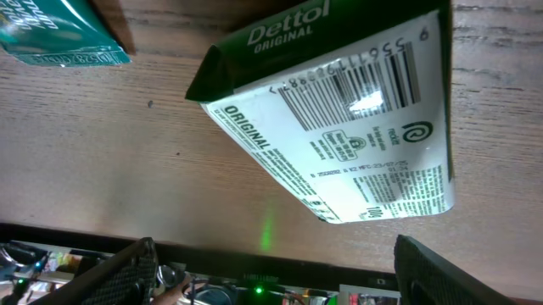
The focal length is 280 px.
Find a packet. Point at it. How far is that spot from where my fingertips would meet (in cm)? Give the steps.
Where the fingertips would meet: pixel (268, 252), depth ≈ 9.5 cm
Packet: pixel (356, 127), depth ≈ 6.4 cm
Ahead = object depth - fingertip depth = 6.4 - 9.5 = -3.1 cm
Right of the fingertips ≈ 2.0 cm
Down from the fingertips ≈ -4.0 cm
Straight-line distance = √(ahead² + right² + down²) = √((-3.1)² + 2.0² + (-4.0)²) = 5.4 cm
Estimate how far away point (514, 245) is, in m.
0.198
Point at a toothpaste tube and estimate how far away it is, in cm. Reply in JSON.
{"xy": [51, 30], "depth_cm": 7.5}
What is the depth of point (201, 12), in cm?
7.4
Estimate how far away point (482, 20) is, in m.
0.067
